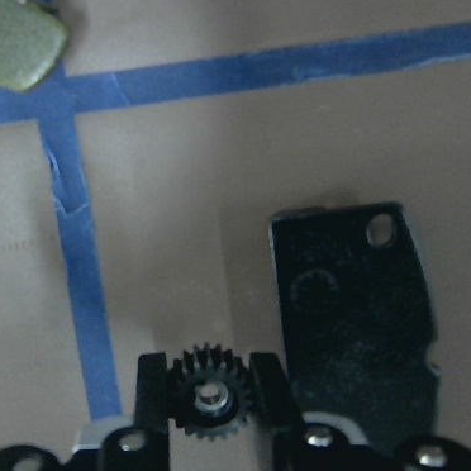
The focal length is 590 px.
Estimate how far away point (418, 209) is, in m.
0.167
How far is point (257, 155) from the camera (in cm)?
16.5
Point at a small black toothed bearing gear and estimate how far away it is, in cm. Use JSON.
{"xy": [210, 380], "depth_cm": 14.2}
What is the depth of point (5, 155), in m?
0.167
